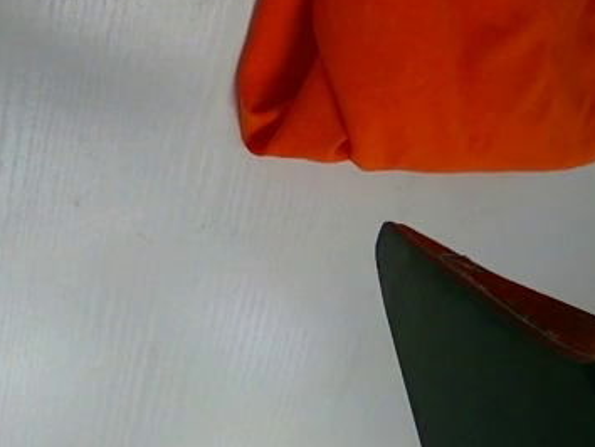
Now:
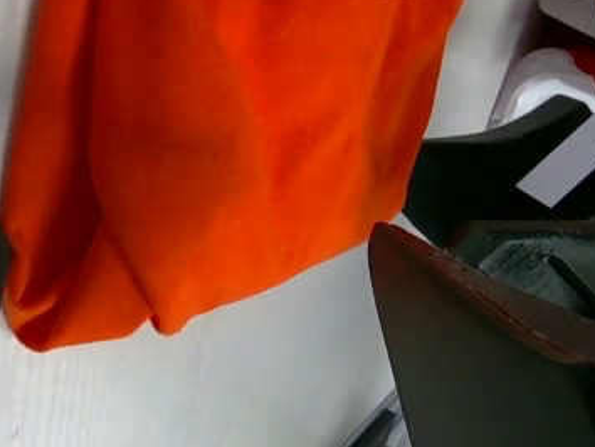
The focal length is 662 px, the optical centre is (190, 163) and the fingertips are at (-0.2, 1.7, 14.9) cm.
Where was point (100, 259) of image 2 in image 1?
[312, 88]
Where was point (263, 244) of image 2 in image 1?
[447, 113]
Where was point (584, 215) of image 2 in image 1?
out of view
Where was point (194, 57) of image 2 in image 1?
out of view
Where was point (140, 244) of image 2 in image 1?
[343, 74]
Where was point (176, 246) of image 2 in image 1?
[370, 82]
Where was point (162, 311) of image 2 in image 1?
[355, 137]
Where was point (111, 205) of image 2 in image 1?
[324, 42]
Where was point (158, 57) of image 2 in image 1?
out of view
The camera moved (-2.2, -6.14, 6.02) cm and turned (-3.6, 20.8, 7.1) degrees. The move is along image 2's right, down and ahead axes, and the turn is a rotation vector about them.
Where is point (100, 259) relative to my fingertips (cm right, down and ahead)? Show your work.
Same point in image 1: (312, 88)
Lens distortion: small
With the camera's turn undone = (312, 88) rotated by (3.6, -20.8, -7.1) degrees = (56, 45)
Parallax in y = 45 − 259 = -214 px
Pixels from centre = 45 − 163 = -118 px
Depth = (focal length × move down − pixels from centre × move ahead) ÷ parallax = (662 × (-6.14) − (-118) × 6.02) ÷ (-214) = (-4064.68 − (-710.36)) ÷ (-214) = -3354.32 ÷ (-214) = 15.7 cm
Right of the camera = (x − centre x) × depth ÷ focal length = (100 − 190) × 15.7 ÷ 662 = -2.1 cm
Down from the camera = (y − centre y) × depth ÷ focal length = (259 − 163) × 15.7 ÷ 662 = 2.3 cm
From the fingertips = (right, down, depth) − fingertips = (-2.1, 2.3, 15.7) − (-0.2, 1.7, 14.9) = (-1.9, 0.6, 0.8) cm
Would the fingertips close on that exact spot? yes
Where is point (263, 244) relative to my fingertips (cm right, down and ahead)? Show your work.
Same point in image 1: (447, 113)
Lens distortion: small
With the camera's turn undone = (447, 113) rotated by (3.6, -20.8, -7.1) degrees = (186, 60)
Parallax in y = 60 − 244 = -184 px
Pixels from centre = 60 − 163 = -103 px
Depth = (focal length × move down − pixels from centre × move ahead) ÷ parallax = (662 × (-6.14) − (-103) × 6.02) ÷ (-184) = (-4064.68 − (-620.06)) ÷ (-184) = -3444.62 ÷ (-184) = 18.7 cm
Right of the camera = (x − centre x) × depth ÷ focal length = (263 − 190) × 18.7 ÷ 662 = 2.1 cm
Down from the camera = (y − centre y) × depth ÷ focal length = (244 − 163) × 18.7 ÷ 662 = 2.3 cm
From the fingertips = (right, down, depth) − fingertips = (2.1, 2.3, 18.7) − (-0.2, 1.7, 14.9) = (2.3, 0.6, 3.8) cm
Would the fingertips close on that exact spot? no
